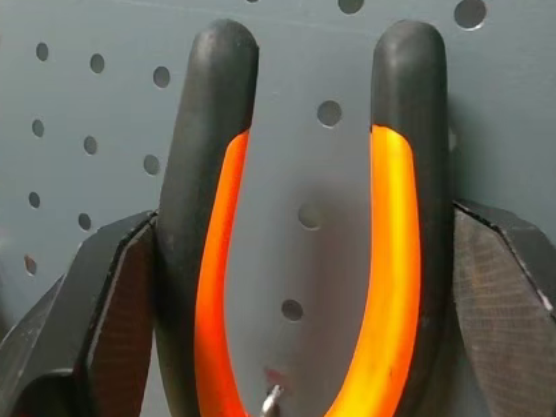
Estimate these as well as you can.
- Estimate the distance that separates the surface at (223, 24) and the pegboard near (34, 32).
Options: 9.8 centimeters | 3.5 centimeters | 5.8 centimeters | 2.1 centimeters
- 9.8 centimeters
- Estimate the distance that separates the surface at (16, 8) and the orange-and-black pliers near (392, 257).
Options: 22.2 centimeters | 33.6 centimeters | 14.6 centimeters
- 14.6 centimeters
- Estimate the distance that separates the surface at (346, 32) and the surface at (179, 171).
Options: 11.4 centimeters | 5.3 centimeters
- 5.3 centimeters
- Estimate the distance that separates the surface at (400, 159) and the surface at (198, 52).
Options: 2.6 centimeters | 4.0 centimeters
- 4.0 centimeters
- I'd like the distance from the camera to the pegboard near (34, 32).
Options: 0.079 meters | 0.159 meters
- 0.159 meters
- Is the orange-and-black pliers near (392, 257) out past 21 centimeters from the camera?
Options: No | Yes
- No
